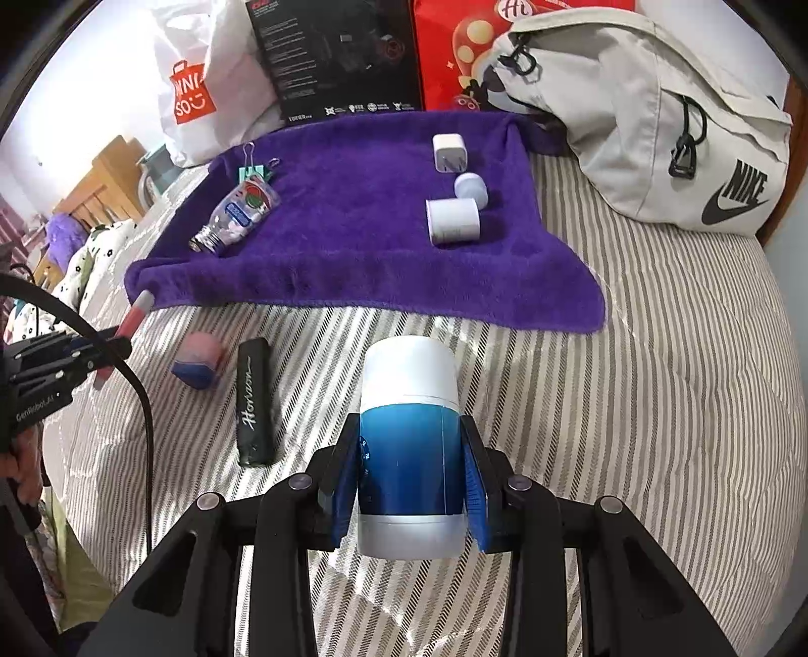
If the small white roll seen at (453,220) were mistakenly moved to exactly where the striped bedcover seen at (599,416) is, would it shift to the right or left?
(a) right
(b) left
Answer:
(a) right
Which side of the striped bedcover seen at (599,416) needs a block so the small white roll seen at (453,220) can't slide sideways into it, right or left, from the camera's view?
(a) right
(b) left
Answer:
(b) left
